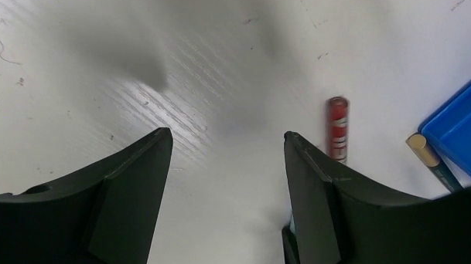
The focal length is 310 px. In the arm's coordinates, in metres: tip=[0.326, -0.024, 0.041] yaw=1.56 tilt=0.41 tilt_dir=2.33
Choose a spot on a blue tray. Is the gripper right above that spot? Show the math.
Blue tray: at (453, 130)
Spot straight below the gripper: (212, 103)
Gap right in the picture ≈ 0.174 m
Gap up in the picture ≈ -0.044 m
Picture right, in the arm's axes = (cos(yaw), sin(yaw)) = (cos(1.56), sin(1.56)) = (0.011, 1.000)
Picture up, in the arm's axes = (-sin(yaw), cos(yaw)) = (-1.000, 0.011)
Move = gap right × picture right + gap up × picture up = 0.174 × (0.011, 1.000) + (-0.044) × (-1.000, 0.011) = (0.046, 0.174) m
New position = tip + move = (0.326, -0.024) + (0.046, 0.174) = (0.372, 0.150) m
Distance to move = √(0.046² + 0.174²) = 0.180 m
Lined up (within 0.02 m)? 0.180 ≥ 0.02, so no
